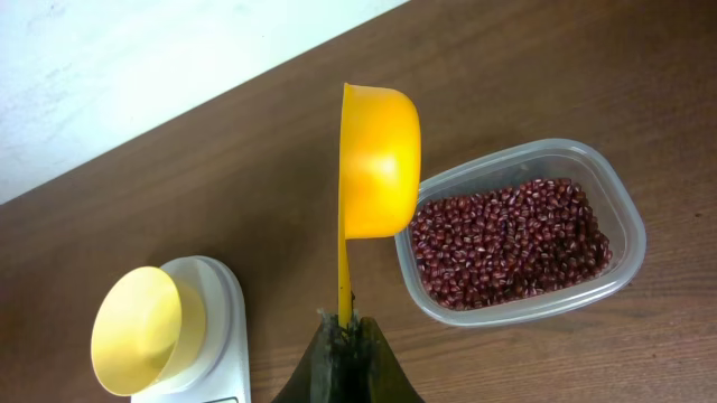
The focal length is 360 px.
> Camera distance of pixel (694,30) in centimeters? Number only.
32.8
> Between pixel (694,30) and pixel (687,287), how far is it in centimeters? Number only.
23.5
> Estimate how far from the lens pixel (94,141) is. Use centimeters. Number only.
60.2
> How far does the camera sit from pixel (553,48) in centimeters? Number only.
37.5
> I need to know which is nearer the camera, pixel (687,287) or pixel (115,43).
pixel (687,287)
